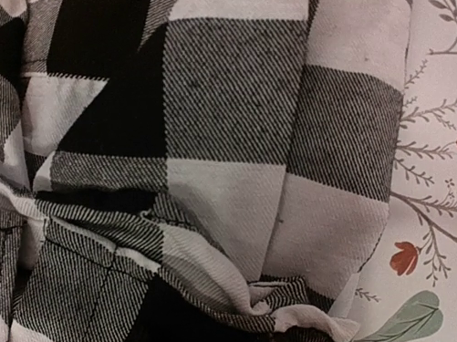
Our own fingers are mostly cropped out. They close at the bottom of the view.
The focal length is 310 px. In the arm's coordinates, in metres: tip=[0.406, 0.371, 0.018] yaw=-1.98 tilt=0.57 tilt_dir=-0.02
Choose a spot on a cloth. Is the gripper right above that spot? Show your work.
Cloth: at (155, 144)
Spot straight below the gripper: (204, 336)
Error right in the picture ≈ -0.008 m
Error up in the picture ≈ 0.060 m
Picture right, in the arm's axes = (cos(yaw), sin(yaw)) = (cos(-1.98), sin(-1.98)) = (-0.398, -0.917)
Picture up, in the arm's axes = (-sin(yaw), cos(yaw)) = (0.917, -0.398)
Move = error right × picture right + error up × picture up = -0.008 × (-0.398, -0.917) + 0.060 × (0.917, -0.398) = (0.058, -0.017) m
Goal = tip + move = (0.406, 0.371) + (0.058, -0.017) = (0.464, 0.354) m
Length of the move = √(0.058² + (-0.017)²) = 0.060 m
Lined up (within 0.02 m)? 0.060 ≥ 0.02, so no
